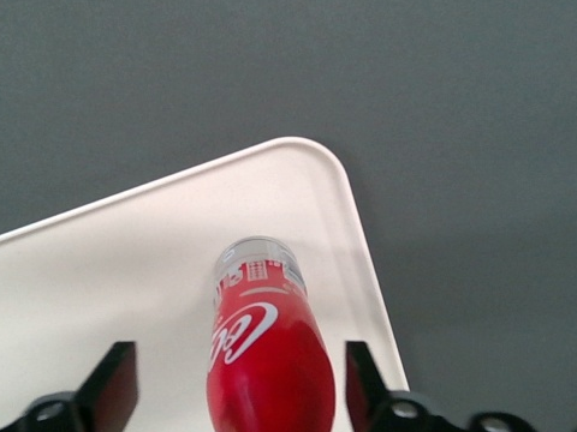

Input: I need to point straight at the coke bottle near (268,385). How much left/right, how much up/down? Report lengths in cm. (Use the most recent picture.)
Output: 1.1 centimetres to the right, then 0.0 centimetres down
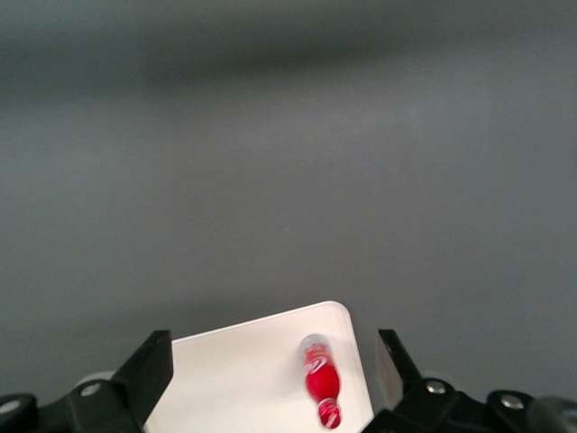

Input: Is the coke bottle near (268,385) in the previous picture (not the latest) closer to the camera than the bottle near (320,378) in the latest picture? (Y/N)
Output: Y
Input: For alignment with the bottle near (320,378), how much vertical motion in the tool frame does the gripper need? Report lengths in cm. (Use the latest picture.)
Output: 21.0 centimetres down
